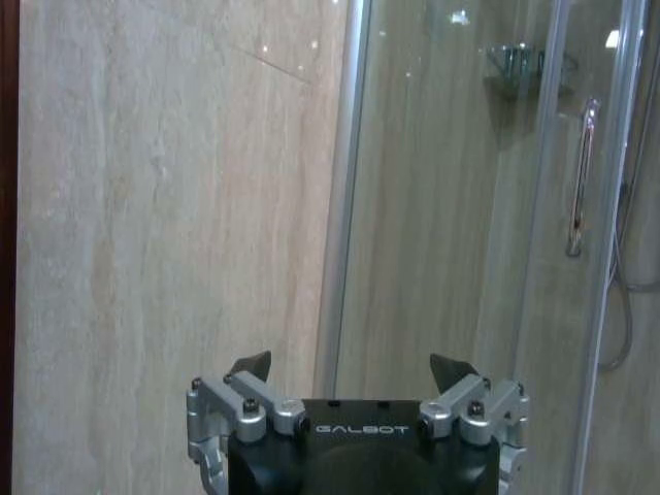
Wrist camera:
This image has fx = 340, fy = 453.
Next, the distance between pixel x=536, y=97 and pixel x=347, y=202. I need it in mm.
About 352 millimetres.
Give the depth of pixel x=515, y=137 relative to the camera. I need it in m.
Roughly 0.490 metres from the viewpoint.
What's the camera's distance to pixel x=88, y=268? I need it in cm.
Looks like 43.8 centimetres.
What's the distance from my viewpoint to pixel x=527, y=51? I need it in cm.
That's 48.3 centimetres.
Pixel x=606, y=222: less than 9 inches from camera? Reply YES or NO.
NO
